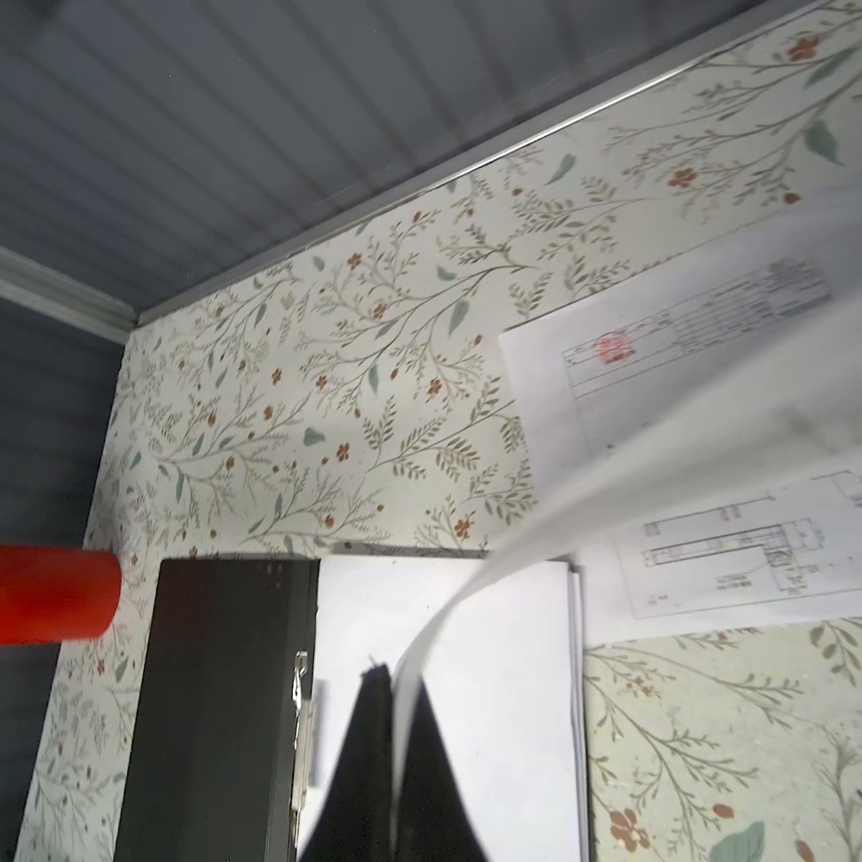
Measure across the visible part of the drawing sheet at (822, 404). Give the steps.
Physical span: about 21.0 cm
Endpoints: (802, 207), (845, 614)
Span in the image = sqrt((845 - 802)^2 + (614 - 207)^2) = 409 px
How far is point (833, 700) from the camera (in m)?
0.227
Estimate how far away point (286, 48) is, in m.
0.399
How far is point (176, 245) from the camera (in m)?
0.662
